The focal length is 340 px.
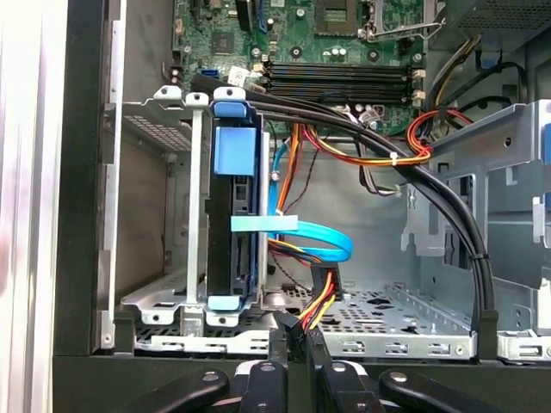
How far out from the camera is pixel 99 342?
0.568 feet

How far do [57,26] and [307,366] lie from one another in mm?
402

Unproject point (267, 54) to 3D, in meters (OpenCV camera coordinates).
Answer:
(-0.008, -0.151, 0.330)

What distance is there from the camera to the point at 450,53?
13.39 inches

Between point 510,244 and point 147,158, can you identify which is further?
point 147,158

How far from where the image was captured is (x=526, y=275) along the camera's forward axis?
19.4 cm

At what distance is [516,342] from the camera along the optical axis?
6.84 inches

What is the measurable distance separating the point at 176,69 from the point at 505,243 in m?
0.306

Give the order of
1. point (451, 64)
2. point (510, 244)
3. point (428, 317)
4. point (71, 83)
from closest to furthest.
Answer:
point (71, 83) → point (510, 244) → point (428, 317) → point (451, 64)

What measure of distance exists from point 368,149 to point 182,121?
14.7 cm

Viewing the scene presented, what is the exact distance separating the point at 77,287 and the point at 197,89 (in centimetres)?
17.6

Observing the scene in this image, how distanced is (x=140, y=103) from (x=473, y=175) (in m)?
0.227

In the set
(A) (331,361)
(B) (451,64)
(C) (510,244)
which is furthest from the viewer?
(B) (451,64)

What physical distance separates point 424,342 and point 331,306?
0.103 meters

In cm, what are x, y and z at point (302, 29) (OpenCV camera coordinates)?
(2.6, -17.7, 33.1)

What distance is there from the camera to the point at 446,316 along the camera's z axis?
216mm

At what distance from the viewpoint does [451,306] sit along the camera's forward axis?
0.893ft

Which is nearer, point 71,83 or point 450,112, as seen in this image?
point 71,83

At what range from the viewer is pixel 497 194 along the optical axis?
0.720ft

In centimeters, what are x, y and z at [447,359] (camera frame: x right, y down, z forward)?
(8.8, 7.7, 17.3)

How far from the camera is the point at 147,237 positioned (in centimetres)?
28.3

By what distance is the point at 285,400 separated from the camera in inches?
3.67

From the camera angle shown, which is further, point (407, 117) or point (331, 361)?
point (407, 117)
